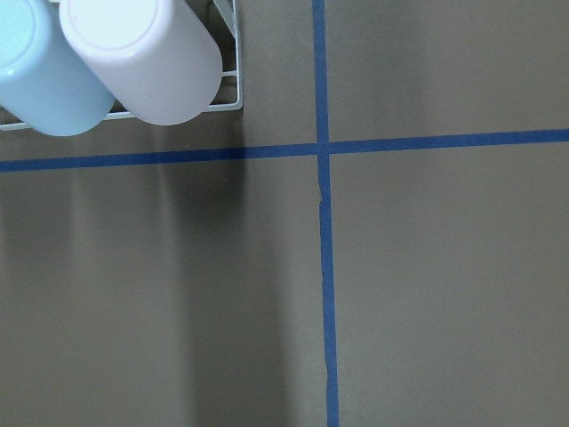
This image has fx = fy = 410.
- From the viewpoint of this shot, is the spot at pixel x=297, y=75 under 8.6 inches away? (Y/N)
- N
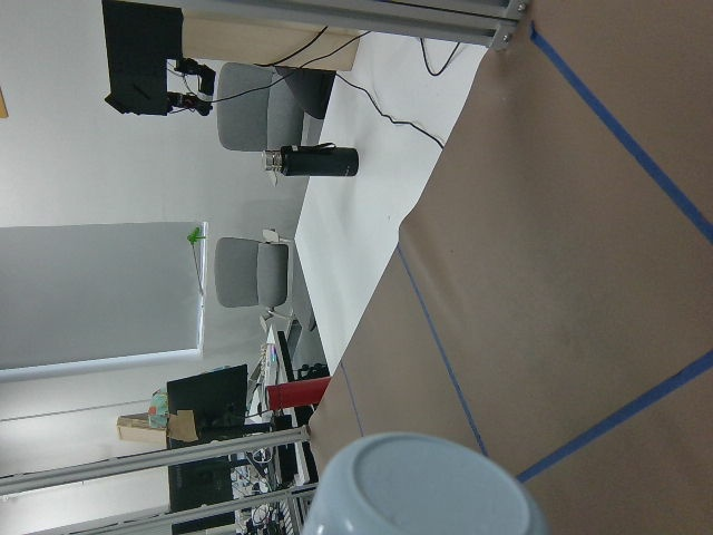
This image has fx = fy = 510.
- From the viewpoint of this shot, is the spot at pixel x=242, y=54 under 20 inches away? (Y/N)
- N
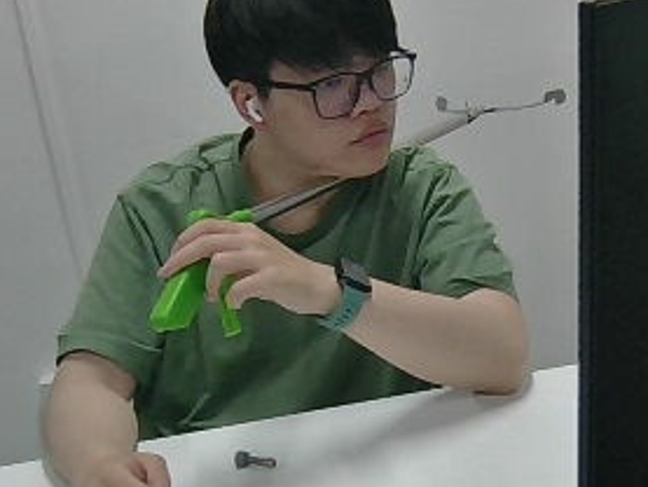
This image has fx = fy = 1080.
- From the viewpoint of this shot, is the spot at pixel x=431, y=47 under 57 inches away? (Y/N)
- N
